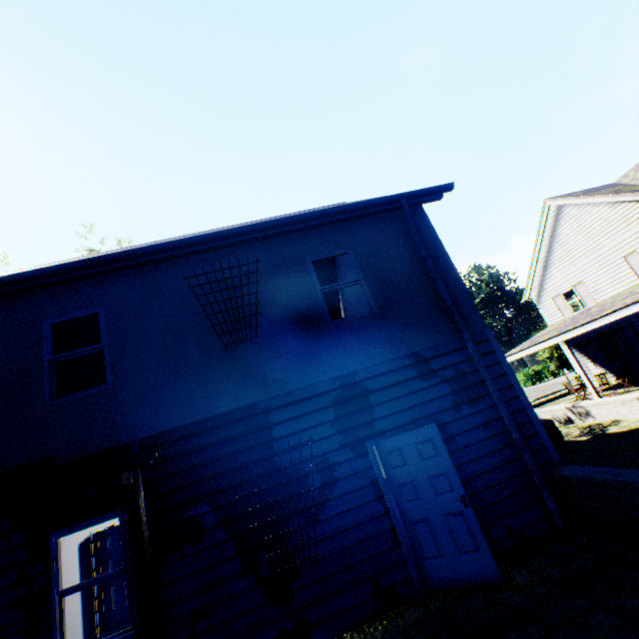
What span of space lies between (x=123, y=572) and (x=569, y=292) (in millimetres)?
28742

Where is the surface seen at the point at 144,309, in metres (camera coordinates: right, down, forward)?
(-3.33, -0.20, 6.08)

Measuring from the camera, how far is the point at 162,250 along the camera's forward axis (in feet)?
20.2

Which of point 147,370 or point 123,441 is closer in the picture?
point 123,441

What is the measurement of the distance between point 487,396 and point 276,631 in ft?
16.4

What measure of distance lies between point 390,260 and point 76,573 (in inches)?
405

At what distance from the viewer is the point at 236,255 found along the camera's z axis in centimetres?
668

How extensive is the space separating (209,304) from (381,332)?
342cm

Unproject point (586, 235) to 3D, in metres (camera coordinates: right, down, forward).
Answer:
(15.35, -4.85, 18.36)

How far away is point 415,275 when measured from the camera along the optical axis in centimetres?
686

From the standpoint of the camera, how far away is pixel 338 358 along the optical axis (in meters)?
6.03

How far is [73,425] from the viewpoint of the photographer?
17.2 ft

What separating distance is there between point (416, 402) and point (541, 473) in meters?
2.41

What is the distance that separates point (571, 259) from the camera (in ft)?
64.1

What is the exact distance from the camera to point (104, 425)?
5.28 m

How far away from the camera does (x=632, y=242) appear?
16.3 m

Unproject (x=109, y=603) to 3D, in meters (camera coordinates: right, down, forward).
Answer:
(-5.19, 7.02, 7.89)

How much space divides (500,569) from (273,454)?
3808 mm

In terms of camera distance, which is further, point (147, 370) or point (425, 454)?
point (147, 370)

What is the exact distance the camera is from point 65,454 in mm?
5078

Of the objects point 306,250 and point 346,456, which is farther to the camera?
point 306,250
